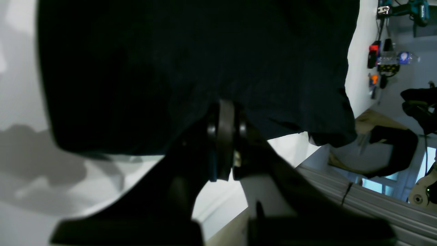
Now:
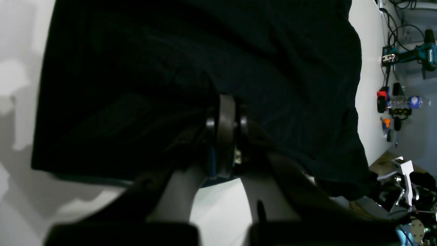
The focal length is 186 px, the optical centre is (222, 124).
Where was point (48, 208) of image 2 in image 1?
[29, 147]
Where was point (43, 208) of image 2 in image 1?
[23, 148]
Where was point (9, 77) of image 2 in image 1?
out of view
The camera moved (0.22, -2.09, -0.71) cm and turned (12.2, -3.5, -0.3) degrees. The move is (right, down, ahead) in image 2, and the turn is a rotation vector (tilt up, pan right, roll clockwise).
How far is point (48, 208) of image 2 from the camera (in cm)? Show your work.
Match in image 1: (29, 147)
Lens distortion: small
Without the rotation = (29, 147) rotated by (-12.2, 3.5, 0.3) degrees = (43, 185)
Shift in y = 185 − 208 = -23 px
Pixels from centre = 185 − 124 = 61 px
Depth = (focal length × move down − pixels from centre × move ahead) ÷ shift = (186 × (-2.09) − 61 × (-0.71)) ÷ (-23) = (-388.74 − (-43.31)) ÷ (-23) = -345.43 ÷ (-23) = 15.0 cm
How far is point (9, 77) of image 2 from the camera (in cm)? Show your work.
Match in image 1: out of view, so can't triangulate
Depth by eye ≈ 12.7 cm
